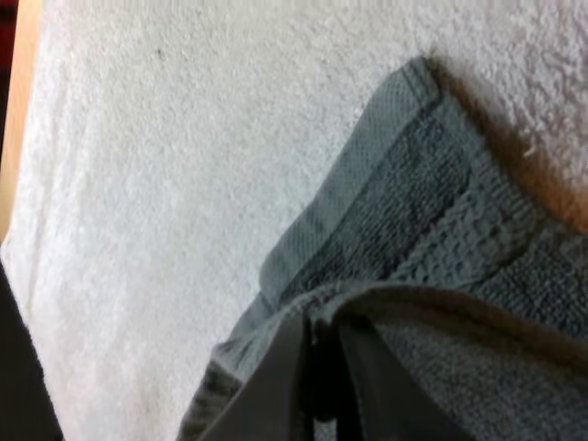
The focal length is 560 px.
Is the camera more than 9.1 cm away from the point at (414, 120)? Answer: Yes.
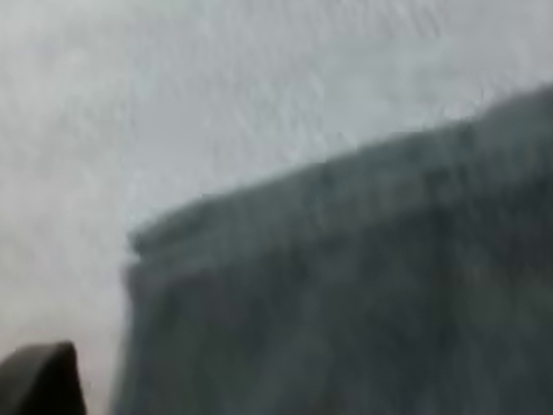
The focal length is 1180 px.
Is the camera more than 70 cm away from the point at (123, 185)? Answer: No.
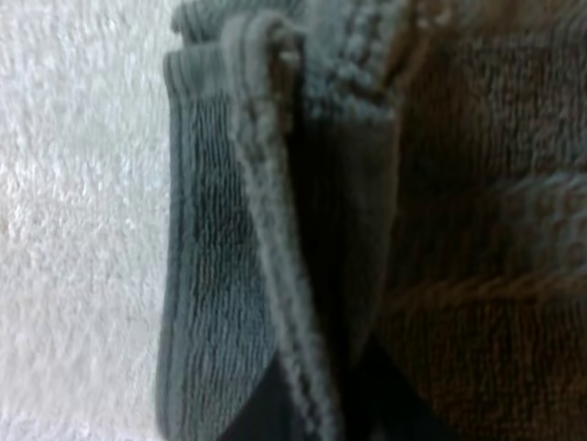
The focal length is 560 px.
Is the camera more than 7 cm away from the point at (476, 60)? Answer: Yes.
